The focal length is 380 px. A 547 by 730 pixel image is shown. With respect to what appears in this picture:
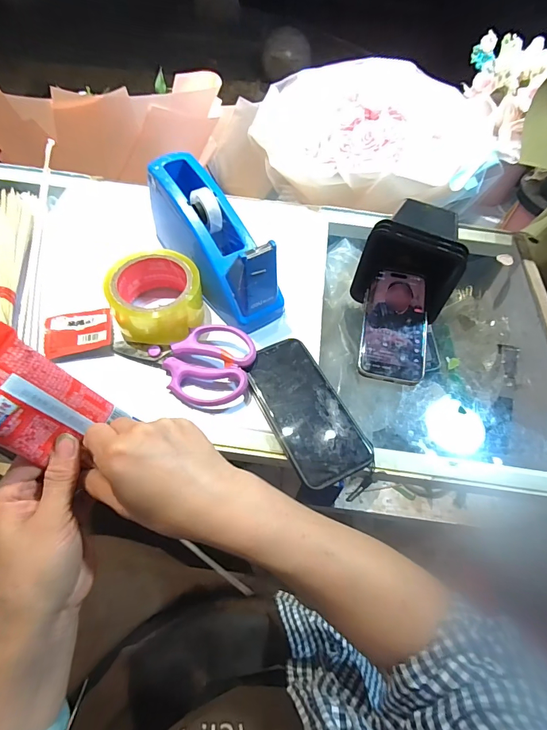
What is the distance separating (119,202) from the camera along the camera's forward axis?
1.993 ft

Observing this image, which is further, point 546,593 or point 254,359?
point 546,593

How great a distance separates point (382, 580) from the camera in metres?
0.256

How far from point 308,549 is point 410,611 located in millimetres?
80

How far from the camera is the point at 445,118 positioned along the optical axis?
82.6cm

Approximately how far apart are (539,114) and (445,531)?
0.860 meters

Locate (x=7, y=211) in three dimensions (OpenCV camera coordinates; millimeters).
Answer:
(-354, -204, 499)

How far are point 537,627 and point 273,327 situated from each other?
0.839 m

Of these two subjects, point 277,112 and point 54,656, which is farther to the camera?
point 277,112

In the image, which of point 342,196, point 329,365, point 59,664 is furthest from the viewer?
point 342,196

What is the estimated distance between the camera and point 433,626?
254mm

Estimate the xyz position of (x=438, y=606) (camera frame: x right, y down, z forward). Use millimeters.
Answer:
(116, 170, 265)

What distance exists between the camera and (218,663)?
43.9 cm

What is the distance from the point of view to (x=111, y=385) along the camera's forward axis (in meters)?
0.504

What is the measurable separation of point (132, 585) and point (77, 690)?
0.343 feet

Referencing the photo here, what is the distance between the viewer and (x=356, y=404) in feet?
1.517

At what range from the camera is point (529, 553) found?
810mm

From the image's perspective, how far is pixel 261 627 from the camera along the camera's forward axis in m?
0.476

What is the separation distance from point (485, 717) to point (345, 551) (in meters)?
0.109

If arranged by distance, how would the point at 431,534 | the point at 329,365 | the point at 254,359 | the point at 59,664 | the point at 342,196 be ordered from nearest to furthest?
the point at 59,664 < the point at 254,359 < the point at 329,365 < the point at 342,196 < the point at 431,534

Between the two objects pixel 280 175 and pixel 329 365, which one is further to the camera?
pixel 280 175

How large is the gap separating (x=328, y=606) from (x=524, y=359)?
42.8cm

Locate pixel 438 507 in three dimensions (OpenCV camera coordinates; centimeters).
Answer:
(22.6, 19.5, 51.5)
